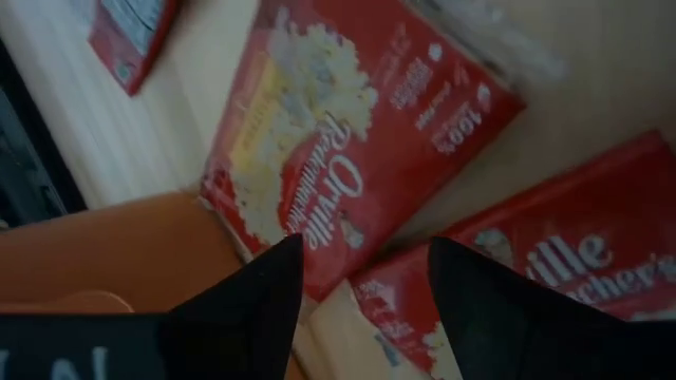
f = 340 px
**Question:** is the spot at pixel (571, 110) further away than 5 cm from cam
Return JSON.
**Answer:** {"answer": true}

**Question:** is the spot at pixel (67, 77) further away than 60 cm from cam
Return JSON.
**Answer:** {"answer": false}

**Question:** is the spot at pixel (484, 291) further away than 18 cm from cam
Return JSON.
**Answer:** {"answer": false}

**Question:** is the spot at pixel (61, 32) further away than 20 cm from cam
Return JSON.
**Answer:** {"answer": true}

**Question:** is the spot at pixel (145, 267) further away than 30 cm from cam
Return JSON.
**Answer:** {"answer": false}

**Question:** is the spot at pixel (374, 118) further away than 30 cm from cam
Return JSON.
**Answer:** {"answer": false}

